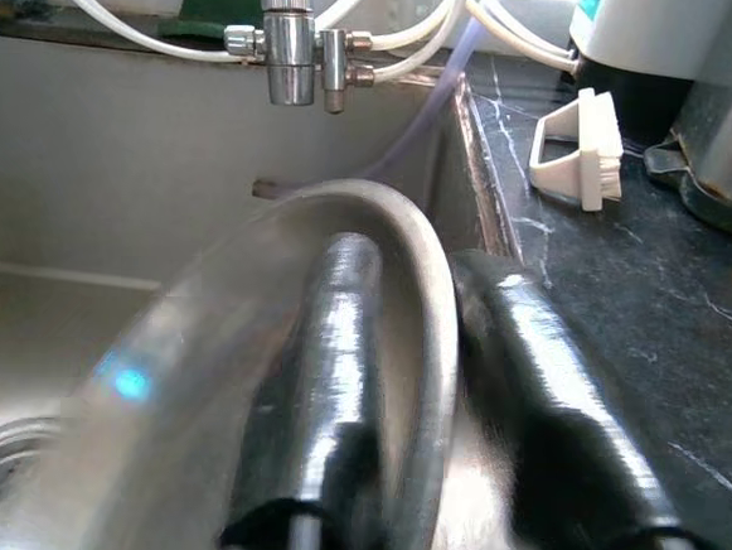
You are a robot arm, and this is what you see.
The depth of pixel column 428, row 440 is 73mm.
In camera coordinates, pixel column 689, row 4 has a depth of 232mm.
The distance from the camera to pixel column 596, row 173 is 183mm.
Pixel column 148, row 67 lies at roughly 361mm from the camera.
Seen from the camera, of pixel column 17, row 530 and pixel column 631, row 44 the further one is pixel column 631, row 44.
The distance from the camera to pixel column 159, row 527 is 173mm.
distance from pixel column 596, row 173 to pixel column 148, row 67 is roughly 322mm
